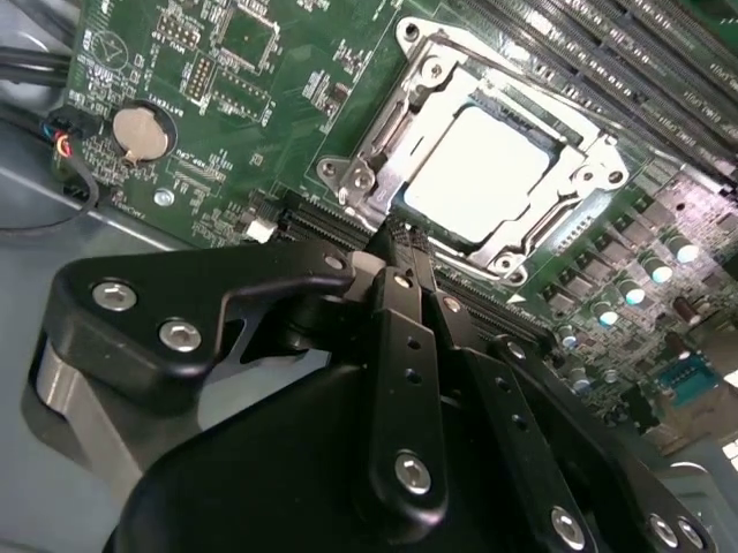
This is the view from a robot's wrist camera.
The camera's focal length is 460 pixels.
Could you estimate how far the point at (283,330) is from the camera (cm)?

About 10.7 centimetres.

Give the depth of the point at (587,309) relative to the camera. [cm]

About 21.0 centimetres.

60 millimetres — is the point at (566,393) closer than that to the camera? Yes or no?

No.

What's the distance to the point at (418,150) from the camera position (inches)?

About 6.4 inches.

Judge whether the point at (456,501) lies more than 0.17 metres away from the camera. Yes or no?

No.

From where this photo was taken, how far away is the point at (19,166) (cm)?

About 17.9 centimetres.

